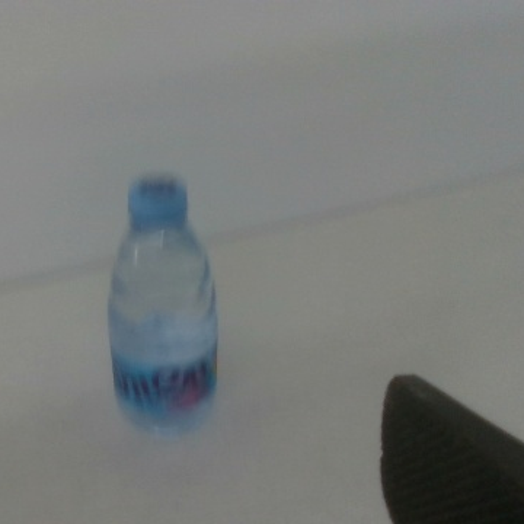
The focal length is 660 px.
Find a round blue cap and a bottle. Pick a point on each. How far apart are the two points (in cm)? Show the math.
Round blue cap: pixel (156, 189), depth ≈ 34.6 cm
Bottle: pixel (156, 398), depth ≈ 39.2 cm
Gap in the image plane ≈ 11.9 cm
Depth gap = 39.2 − 34.6 = 4.6 cm
Distance = √(gap in the image plane² + depth gap²) = √(11.9² + 4.6²) = 12.8 cm
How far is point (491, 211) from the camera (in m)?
0.664
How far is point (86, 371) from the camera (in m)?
0.485
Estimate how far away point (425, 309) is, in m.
0.531
